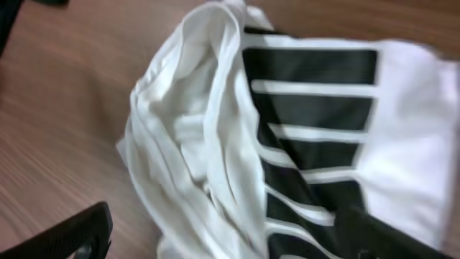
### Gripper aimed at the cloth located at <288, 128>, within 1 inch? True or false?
False.

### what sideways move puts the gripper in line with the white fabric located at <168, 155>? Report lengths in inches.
Left by 2.0 inches.

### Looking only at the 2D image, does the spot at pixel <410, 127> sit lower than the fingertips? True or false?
False.

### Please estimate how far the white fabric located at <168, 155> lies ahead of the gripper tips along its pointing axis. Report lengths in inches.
3.9 inches.

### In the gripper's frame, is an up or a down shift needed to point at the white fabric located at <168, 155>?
Down.

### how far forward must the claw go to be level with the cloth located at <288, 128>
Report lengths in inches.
4.2 inches.

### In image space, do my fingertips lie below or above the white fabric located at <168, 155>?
Below.

